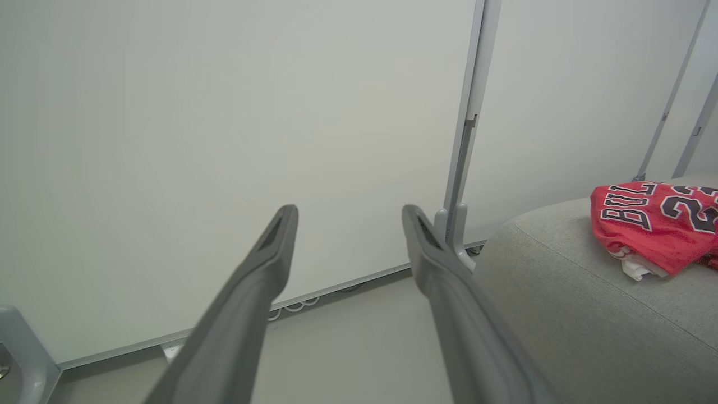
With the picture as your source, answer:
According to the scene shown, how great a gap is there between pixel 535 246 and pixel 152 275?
724 mm

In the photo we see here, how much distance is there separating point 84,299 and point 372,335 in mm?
605

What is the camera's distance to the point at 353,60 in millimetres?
534

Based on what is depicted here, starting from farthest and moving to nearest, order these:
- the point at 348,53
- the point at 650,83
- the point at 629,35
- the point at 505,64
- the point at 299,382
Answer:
the point at 650,83, the point at 629,35, the point at 505,64, the point at 299,382, the point at 348,53

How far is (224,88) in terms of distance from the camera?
0.464 m

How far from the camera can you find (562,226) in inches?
19.45

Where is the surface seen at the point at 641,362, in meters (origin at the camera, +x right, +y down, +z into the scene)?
(0.362, 0.215, 0.324)

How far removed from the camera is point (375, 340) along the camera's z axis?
2.223 ft

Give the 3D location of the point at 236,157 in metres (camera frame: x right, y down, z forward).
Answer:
(-0.225, -0.066, 0.513)

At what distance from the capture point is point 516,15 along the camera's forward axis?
2.121 feet

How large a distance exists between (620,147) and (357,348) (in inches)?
51.53

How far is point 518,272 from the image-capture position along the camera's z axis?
49.6cm

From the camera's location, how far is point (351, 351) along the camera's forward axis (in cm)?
64.9

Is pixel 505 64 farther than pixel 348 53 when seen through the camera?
Yes

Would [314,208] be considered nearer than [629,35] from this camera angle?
Yes

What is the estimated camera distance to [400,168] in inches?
26.73

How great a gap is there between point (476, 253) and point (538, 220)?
1.458 feet

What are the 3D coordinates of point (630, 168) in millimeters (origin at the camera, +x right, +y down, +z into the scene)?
(1252, -114, 1210)

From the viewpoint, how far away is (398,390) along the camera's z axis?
56.6 cm

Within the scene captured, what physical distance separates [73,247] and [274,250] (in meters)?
0.600

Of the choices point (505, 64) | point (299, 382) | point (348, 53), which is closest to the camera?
point (348, 53)

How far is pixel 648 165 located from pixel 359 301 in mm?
1554
